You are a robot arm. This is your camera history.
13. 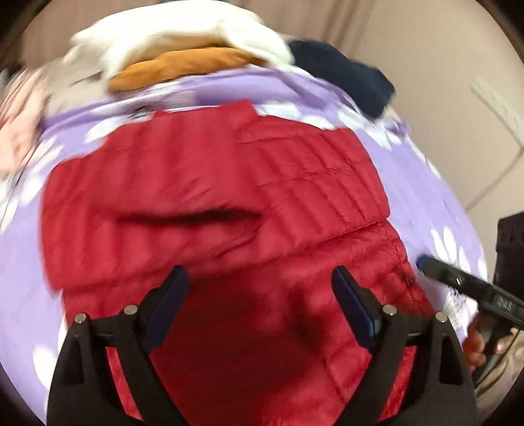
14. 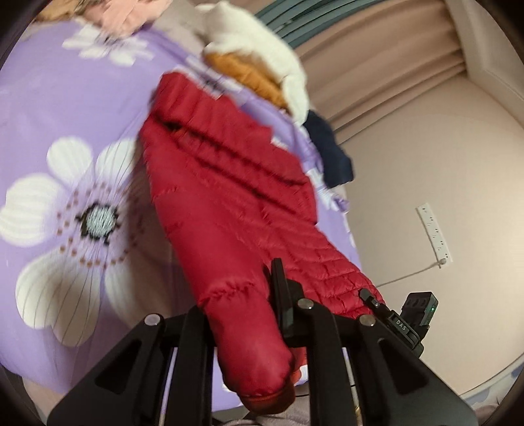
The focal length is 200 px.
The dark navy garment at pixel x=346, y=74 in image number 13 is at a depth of 39.2 cm.
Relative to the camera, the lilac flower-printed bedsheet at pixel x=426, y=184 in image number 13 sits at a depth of 35.4 cm.
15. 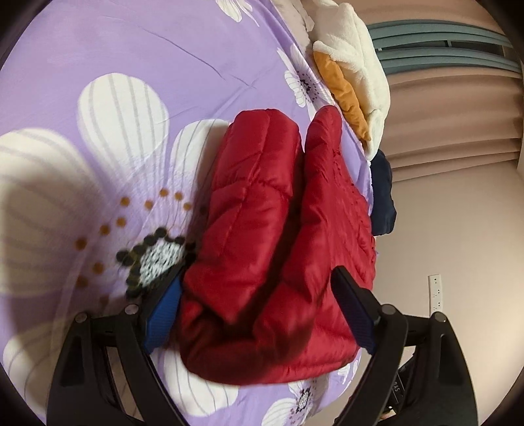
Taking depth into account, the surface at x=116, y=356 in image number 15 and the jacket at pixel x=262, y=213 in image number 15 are 12.3 cm apart.
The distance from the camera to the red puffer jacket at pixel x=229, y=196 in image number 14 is 30.9 cm.
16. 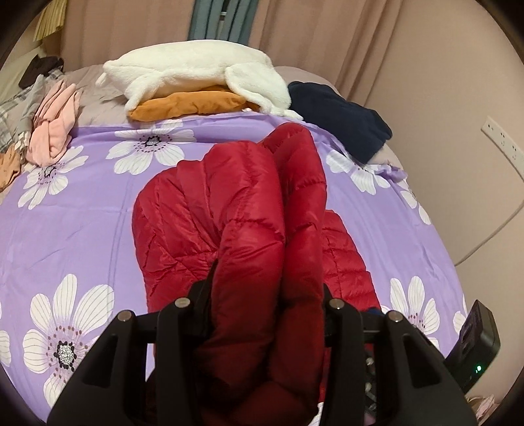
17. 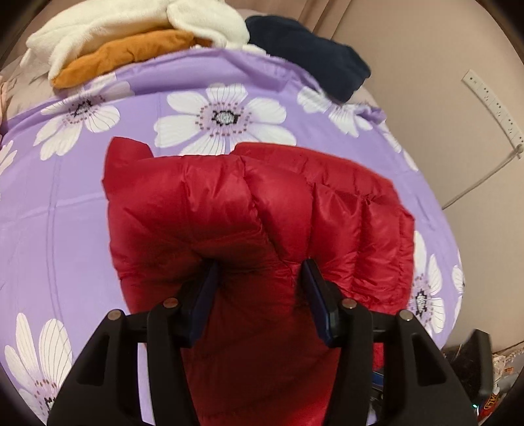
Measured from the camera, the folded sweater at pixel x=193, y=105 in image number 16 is 42.9 cm away.
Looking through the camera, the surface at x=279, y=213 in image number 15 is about 11.5 cm away.
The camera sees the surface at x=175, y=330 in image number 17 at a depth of 6.3 cm.
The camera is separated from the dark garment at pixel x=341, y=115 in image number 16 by 50.0 cm.
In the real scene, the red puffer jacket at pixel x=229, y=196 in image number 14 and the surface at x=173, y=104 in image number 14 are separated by 17.1 cm, point to point.
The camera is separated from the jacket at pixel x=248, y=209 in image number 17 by 10.0 cm.
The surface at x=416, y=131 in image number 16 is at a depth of 87.3 cm.
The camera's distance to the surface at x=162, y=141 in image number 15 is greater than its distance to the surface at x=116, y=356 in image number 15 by 5.1 cm.
